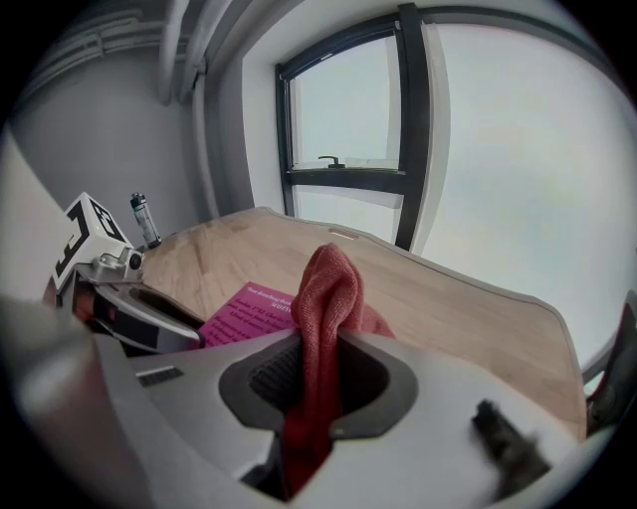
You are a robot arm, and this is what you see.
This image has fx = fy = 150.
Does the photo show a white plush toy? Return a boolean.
False
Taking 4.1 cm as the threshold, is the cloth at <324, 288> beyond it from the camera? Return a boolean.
True
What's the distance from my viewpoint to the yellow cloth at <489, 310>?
I can't tell, because I don't see any yellow cloth.
